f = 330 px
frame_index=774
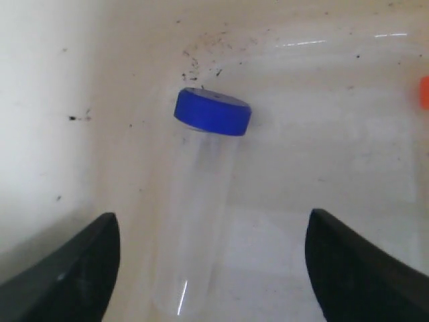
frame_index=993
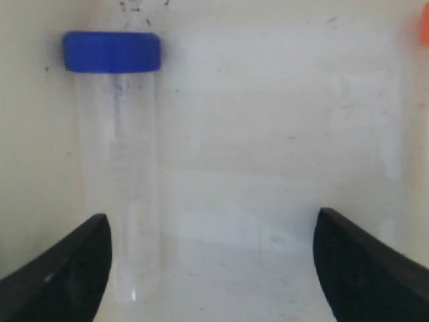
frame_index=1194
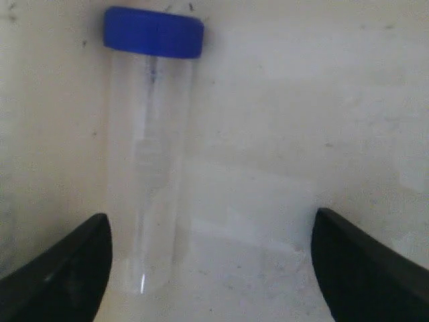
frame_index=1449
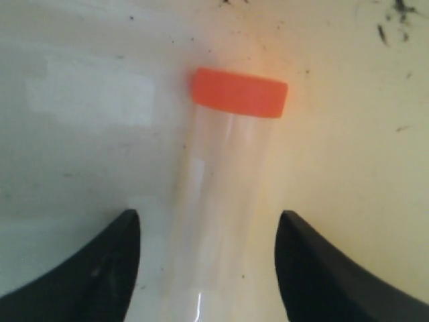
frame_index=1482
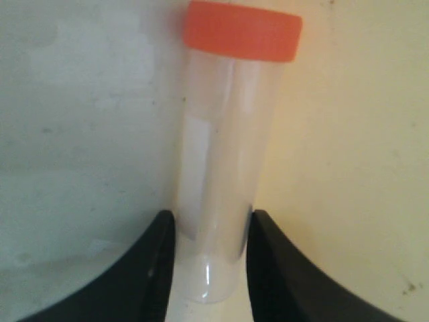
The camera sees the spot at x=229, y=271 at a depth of five inches.
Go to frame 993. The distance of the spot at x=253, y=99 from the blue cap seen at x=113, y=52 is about two inches.
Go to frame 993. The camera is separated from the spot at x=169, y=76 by five inches.
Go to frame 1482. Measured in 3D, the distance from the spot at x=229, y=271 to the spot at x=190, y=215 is one inch.
